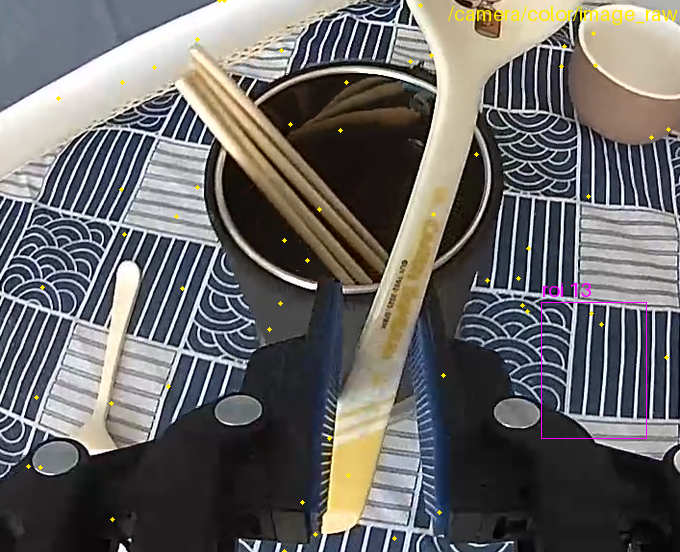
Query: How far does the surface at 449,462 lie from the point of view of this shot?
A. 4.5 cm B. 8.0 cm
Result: B
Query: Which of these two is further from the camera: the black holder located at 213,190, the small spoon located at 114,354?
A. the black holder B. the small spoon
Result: B
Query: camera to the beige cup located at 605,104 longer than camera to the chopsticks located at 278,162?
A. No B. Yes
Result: B
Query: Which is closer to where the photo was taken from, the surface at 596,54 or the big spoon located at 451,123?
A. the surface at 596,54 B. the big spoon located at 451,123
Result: B
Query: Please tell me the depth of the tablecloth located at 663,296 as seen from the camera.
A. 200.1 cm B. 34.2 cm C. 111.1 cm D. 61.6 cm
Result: B
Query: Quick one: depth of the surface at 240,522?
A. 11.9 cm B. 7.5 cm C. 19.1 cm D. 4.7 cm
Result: B
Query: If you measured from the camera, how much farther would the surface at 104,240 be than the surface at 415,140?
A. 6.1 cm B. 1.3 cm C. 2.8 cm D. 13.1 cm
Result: D
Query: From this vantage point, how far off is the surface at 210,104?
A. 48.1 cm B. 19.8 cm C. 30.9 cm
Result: B
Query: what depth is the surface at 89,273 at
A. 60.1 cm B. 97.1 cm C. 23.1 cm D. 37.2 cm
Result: D
